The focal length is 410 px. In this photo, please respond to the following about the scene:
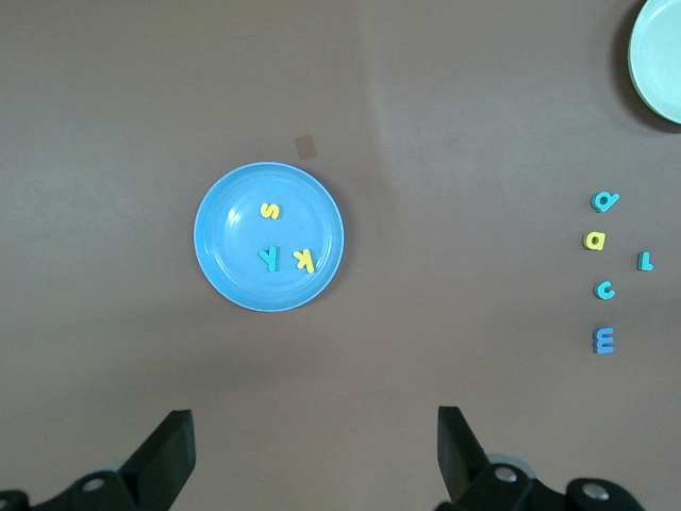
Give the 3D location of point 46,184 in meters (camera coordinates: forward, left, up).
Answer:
(0.559, 0.407, 0.103)

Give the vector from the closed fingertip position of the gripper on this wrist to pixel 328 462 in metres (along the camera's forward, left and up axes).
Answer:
(0.440, 0.013, -0.236)

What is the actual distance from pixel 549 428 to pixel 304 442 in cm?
35.9

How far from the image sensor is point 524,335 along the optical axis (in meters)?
0.58

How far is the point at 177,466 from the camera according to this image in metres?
0.14

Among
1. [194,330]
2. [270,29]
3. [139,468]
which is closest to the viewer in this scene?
[139,468]

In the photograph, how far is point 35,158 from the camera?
0.56 metres

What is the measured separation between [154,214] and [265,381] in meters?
0.28

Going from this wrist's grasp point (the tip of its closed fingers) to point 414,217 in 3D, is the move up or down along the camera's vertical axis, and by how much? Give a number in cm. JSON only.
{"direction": "up", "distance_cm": 12.0}

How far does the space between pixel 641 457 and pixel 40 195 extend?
0.94 m

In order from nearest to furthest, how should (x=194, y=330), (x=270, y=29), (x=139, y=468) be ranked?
(x=139, y=468)
(x=270, y=29)
(x=194, y=330)

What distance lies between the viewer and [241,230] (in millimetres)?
562

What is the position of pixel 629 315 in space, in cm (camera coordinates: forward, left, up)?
(58.2, -40.6, -7.9)

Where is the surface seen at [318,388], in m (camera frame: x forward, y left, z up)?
(0.592, 0.036, -0.184)

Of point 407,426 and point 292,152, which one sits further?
point 407,426

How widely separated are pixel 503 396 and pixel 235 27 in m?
0.63

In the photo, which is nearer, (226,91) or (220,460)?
(226,91)

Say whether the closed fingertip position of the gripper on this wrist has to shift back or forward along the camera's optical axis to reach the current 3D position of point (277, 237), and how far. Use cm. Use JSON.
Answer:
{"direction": "forward", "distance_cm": 40.0}

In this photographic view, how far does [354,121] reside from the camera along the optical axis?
1.812ft

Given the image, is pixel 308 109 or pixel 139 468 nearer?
pixel 139 468

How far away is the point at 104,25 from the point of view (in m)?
0.54

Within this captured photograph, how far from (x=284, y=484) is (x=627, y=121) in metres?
0.70

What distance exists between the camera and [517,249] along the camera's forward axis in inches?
22.51

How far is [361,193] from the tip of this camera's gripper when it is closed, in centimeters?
42.8

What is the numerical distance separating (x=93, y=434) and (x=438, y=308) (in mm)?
535

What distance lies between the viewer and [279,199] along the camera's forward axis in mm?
557

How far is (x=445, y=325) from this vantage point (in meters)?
0.58
